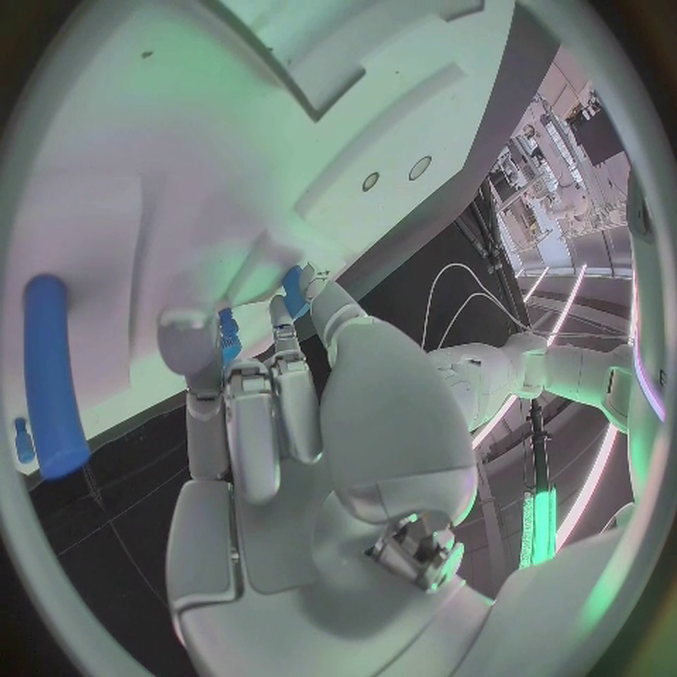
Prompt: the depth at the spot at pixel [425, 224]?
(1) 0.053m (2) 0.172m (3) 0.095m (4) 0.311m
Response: 4

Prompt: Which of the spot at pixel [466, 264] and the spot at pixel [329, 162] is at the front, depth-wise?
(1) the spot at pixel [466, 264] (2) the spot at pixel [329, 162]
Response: 2

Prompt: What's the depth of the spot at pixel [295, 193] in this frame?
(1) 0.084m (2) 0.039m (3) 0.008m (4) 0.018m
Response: 1

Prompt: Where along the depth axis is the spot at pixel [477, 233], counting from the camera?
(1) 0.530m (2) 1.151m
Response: 1

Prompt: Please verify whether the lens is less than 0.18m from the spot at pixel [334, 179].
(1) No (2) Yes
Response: 2

